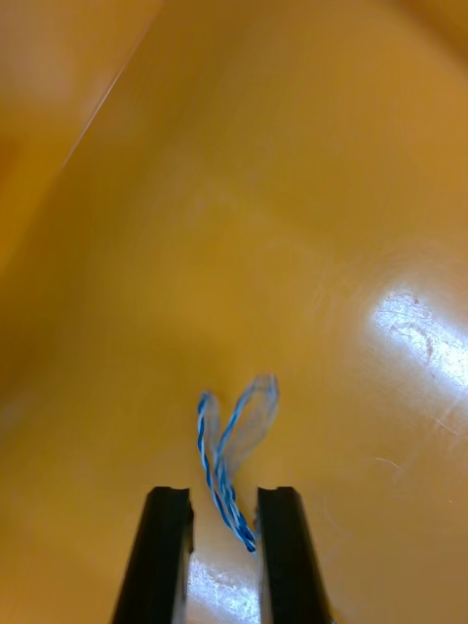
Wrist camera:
Query: What's the z-distance of the spot at pixel column 236, row 96 from the camera?
1. 12 centimetres 2. 6 centimetres
Result: 1
Query: Looking from the camera, how much further away is the spot at pixel column 399, row 530 than the spot at pixel column 232, row 122? (in cm) A rough figure will do.
Result: 2 centimetres
Query: Answer this for the image: the spot at pixel column 226, row 58 closer to the camera than the spot at pixel column 395, row 498?
1. No 2. Yes
Result: 2
Query: What's the distance from my viewpoint to the spot at pixel column 415, row 370?
1. 7 centimetres 2. 27 centimetres 3. 14 centimetres
Result: 3
Query: If I'm looking through this camera, how far away is the spot at pixel column 109, row 396?
1. 8 centimetres 2. 5 centimetres 3. 14 centimetres
Result: 3
